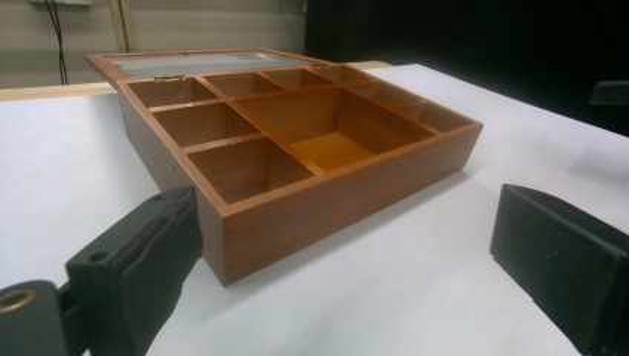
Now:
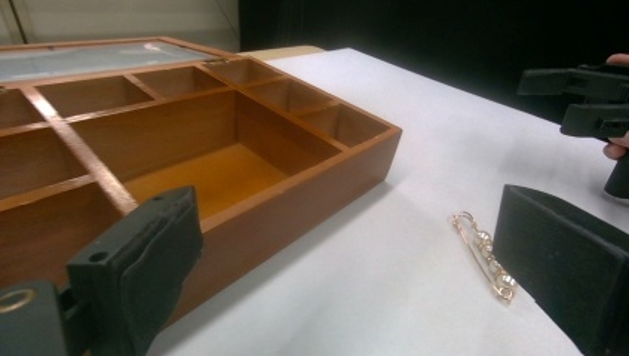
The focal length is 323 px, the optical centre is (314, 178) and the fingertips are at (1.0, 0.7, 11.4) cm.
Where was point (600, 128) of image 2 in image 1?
out of view
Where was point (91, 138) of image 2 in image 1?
[248, 112]
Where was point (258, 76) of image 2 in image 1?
[351, 80]
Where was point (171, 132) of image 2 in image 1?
[293, 116]
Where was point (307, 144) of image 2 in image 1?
[402, 129]
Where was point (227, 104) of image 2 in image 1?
[333, 98]
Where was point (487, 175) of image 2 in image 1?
[556, 175]
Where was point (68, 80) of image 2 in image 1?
[222, 73]
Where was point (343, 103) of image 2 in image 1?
[429, 102]
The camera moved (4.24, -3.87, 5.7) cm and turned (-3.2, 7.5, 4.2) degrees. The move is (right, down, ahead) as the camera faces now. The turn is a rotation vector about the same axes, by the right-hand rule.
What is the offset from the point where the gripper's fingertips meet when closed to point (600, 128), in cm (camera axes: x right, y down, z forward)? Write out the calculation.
Match in image 1: out of view, so can't triangulate
Depth by eye ≈ 23.0 cm
Right of the camera = (x − centre x) × depth ÷ focal length = (600 − 314) × 23.0 ÷ 323 = 20.4 cm
Down from the camera = (y − centre y) × depth ÷ focal length = (128 − 178) × 23.0 ÷ 323 = -3.6 cm
From the fingertips = (right, down, depth) − fingertips = (20.4, -3.6, 23.0) − (1.0, 0.7, 11.4) = (19.4, -4.3, 11.6) cm
Would the fingertips close on that exact spot? no
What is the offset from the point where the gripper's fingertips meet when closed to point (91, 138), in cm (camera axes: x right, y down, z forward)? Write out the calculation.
Match in image 1: (248, 112)
Lens distortion: small
Without the rotation = (248, 112) rotated by (3.2, -7.5, -4.2) degrees = (196, 97)
Parallax in x = 196 − 91 = 105 px
Pixels from centre = 196 − 314 = -118 px
Depth = (focal length × move right − pixels from centre × move ahead) ÷ parallax = (323 × 4.24 − (-118) × 5.7) ÷ 105 = (1369.52 − (-672.6)) ÷ 105 = 2042.12 ÷ 105 = 19.4 cm
Right of the camera ≈ -13.6 cm
Down from the camera ≈ -2.4 cm
From the fingertips = (right, down, depth) − fingertips = (-13.6, -2.4, 19.4) − (1.0, 0.7, 11.4) = (-14.6, -3.1, 8.0) cm
Would the fingertips close on that exact spot? no
